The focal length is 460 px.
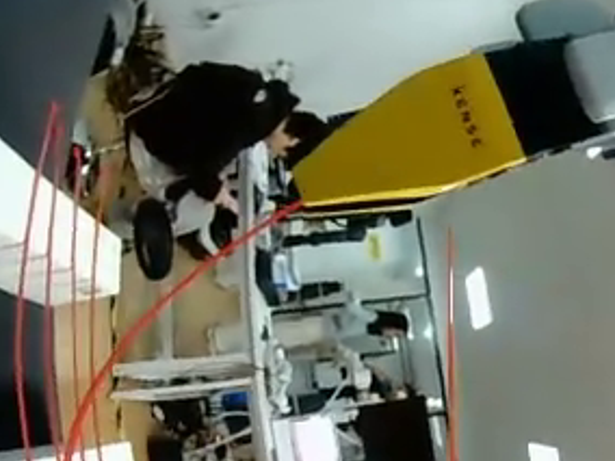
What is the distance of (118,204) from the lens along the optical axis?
88.87 inches

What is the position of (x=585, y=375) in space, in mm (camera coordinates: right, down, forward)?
(1764, 920, 2428)

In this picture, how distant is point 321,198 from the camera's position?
0.327 feet

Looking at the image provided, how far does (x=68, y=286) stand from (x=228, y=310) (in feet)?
13.182

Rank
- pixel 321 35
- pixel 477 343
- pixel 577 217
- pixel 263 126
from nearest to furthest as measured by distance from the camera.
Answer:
1. pixel 263 126
2. pixel 577 217
3. pixel 321 35
4. pixel 477 343

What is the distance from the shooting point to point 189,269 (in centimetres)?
341.1

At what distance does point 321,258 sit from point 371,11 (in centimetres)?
369.7

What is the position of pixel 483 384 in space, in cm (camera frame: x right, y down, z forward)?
(190.9, 169.6, 455.2)

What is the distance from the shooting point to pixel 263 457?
167.0cm

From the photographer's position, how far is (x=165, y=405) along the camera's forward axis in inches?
95.33

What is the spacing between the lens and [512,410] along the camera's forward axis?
372.0cm

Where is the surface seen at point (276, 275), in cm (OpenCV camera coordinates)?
(-14.3, 19.8, 205.4)

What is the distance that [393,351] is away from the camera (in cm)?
590.9

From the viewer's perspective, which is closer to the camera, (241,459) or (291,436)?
(291,436)

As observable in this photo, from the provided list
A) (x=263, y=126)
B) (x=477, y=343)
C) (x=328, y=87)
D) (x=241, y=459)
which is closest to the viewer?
(x=263, y=126)

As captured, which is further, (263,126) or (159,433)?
(159,433)

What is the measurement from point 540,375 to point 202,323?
8.942ft

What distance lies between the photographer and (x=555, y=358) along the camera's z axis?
2879 millimetres

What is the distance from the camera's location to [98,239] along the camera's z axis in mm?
433

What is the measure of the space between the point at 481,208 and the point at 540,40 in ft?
15.494

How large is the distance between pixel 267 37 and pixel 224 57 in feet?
1.161

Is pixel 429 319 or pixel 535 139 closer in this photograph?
pixel 535 139

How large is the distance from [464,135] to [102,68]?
74.96 inches
